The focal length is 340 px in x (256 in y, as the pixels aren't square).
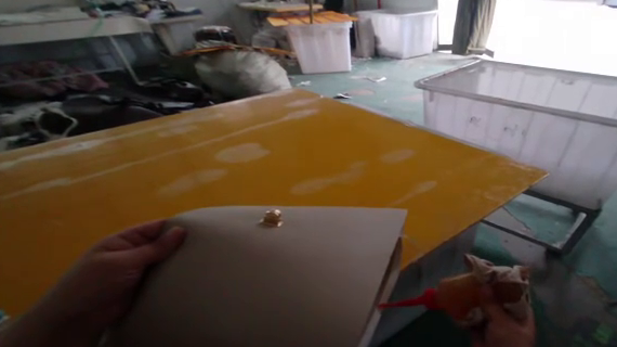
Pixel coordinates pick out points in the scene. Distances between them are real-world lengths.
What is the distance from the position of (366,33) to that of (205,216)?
189.19 inches

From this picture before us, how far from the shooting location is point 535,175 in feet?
2.023

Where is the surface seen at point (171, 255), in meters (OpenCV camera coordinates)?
(-0.110, 0.092, 0.329)

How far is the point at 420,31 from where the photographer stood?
4.360 m

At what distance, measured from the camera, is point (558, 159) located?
32.95 inches

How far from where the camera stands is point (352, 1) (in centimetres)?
558.7

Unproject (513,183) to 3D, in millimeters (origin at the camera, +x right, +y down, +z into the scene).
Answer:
(397, 26, 598)

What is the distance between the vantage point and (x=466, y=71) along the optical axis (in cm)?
130.9

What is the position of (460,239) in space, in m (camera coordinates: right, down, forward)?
(0.409, 0.237, 0.860)

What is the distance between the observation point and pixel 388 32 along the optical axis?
169.25 inches

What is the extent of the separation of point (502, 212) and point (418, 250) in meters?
1.146

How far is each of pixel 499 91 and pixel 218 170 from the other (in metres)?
1.131

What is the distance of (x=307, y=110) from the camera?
1100mm

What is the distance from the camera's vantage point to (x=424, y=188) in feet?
2.104

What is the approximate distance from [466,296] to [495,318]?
1.70 inches

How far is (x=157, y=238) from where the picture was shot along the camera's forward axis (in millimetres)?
332
